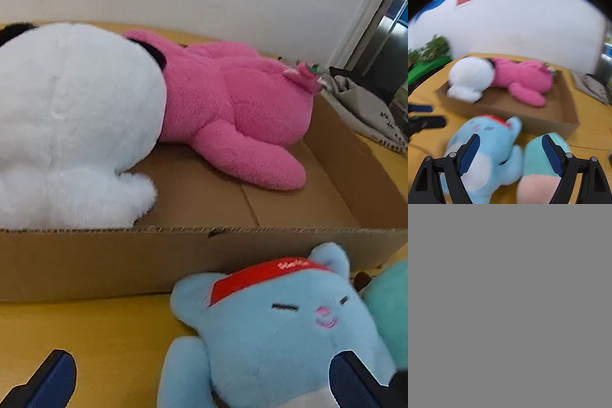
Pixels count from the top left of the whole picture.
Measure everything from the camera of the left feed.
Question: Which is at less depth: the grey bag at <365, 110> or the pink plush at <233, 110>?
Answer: Looks like the pink plush.

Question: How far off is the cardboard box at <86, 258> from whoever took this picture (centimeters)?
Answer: Close to 16.3 centimeters.

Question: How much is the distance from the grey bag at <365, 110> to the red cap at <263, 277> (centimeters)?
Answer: My estimate is 68.8 centimeters.

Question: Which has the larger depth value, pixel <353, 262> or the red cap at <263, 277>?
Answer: Farther: pixel <353, 262>

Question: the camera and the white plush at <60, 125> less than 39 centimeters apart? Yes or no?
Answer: Yes.

